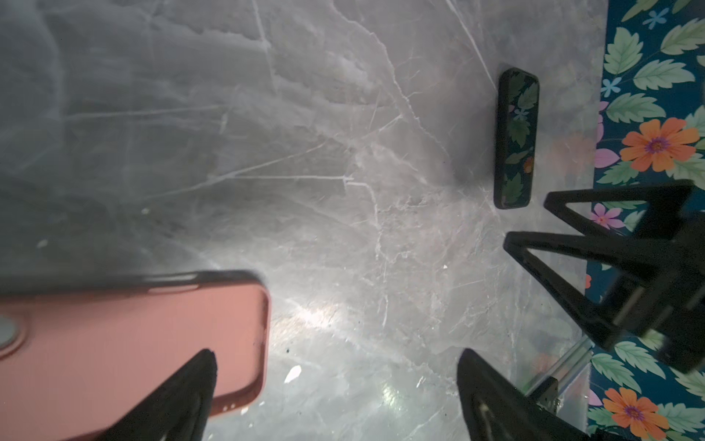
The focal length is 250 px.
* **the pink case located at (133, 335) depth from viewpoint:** 5.0 in.
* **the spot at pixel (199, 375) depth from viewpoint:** 3.2 in.
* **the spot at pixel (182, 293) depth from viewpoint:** 5.4 in.
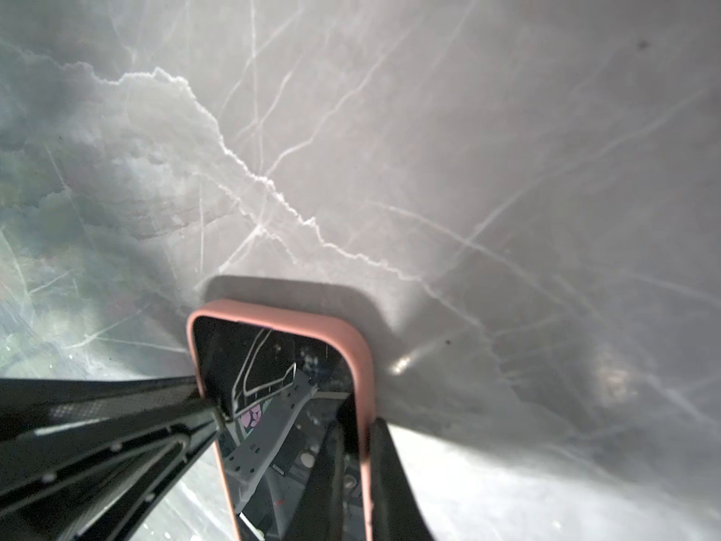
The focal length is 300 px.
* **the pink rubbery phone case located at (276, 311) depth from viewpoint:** 4.1 in.
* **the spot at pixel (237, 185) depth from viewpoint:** 3.9 in.
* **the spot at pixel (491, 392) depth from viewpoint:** 3.3 in.
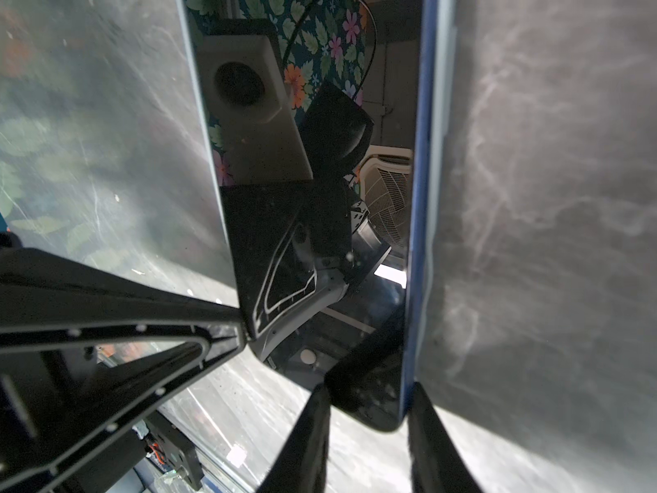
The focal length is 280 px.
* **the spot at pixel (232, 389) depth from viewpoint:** 7.7 in.
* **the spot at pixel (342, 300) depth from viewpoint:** 3.6 in.
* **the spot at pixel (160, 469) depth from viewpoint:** 14.3 in.
